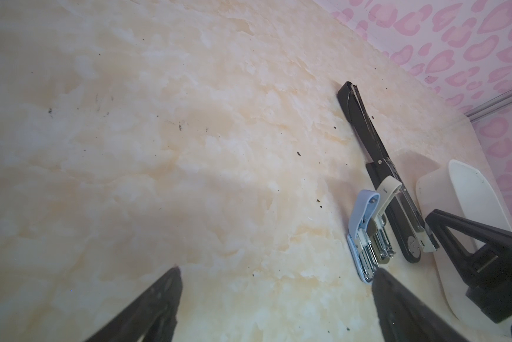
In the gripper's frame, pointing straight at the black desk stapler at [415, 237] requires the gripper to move down.
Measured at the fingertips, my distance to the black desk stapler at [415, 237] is 11.1in.
